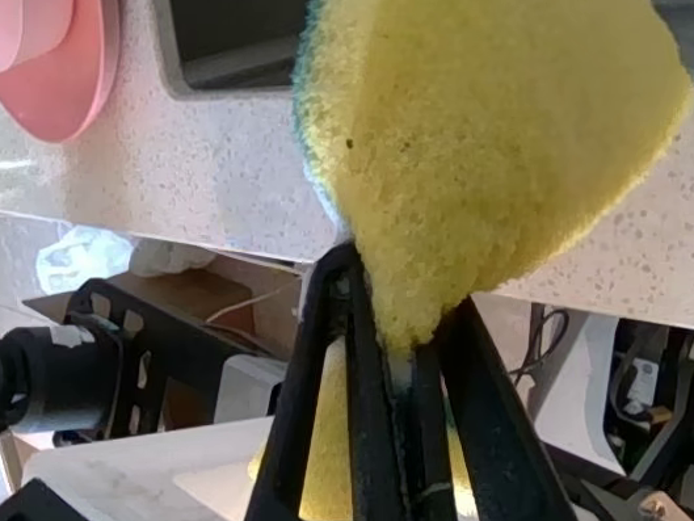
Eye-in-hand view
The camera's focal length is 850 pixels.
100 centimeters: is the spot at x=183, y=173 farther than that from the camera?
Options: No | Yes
No
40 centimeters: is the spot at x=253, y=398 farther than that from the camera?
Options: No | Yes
Yes
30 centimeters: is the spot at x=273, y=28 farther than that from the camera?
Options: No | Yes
Yes
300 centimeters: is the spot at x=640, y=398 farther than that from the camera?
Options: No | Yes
No
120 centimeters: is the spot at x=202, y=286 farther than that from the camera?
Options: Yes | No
Yes
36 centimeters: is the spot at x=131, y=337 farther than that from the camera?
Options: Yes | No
Yes
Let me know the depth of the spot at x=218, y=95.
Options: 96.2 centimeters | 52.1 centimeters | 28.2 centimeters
52.1 centimeters
